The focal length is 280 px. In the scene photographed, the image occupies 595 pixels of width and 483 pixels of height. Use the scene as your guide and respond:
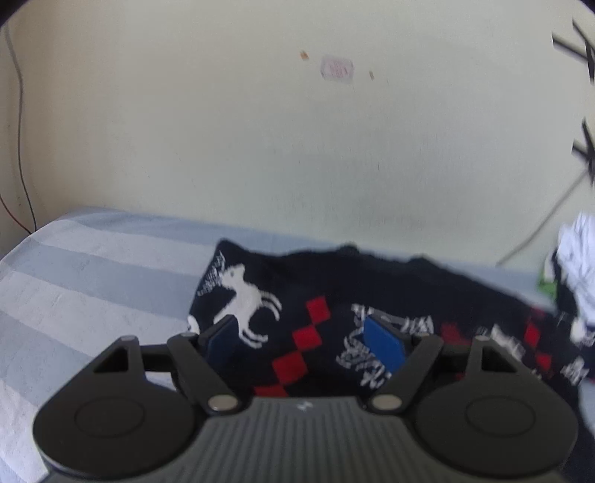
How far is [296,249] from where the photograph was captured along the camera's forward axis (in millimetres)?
340

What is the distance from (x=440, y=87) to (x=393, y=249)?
22.6 centimetres

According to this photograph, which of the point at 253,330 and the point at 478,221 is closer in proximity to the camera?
the point at 253,330

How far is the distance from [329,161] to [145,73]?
10.31 inches

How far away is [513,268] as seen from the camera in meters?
0.392

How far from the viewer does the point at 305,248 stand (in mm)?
348

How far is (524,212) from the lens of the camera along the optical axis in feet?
1.089

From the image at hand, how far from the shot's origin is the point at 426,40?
0.723ft

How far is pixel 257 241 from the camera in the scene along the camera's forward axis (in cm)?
33.8

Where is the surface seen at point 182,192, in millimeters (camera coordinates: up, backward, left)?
(79, -335, 159)

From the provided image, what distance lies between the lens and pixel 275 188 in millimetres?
331

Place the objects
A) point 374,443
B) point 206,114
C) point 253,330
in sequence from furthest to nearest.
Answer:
1. point 206,114
2. point 253,330
3. point 374,443

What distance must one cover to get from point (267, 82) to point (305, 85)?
0.135ft

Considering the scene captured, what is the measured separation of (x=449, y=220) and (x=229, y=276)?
298 mm

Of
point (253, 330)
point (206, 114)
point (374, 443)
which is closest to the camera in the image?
point (374, 443)

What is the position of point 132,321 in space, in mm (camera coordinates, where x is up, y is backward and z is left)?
(-58, -195, 143)

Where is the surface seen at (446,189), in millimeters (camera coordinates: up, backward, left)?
(82, -323, -188)

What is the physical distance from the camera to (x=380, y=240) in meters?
0.367

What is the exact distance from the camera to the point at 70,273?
218mm

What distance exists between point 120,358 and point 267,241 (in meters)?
0.272

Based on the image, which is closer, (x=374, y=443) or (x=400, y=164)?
(x=374, y=443)

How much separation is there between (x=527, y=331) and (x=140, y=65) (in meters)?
0.545
